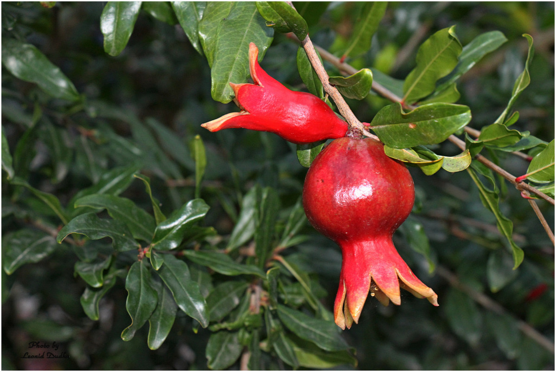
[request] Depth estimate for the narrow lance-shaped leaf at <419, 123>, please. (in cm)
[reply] 21.8 cm
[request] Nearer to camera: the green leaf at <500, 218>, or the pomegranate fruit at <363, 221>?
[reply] The pomegranate fruit
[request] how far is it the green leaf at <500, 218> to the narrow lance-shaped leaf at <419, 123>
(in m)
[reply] 0.077 m
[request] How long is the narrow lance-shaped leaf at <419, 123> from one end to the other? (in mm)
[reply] 33 mm
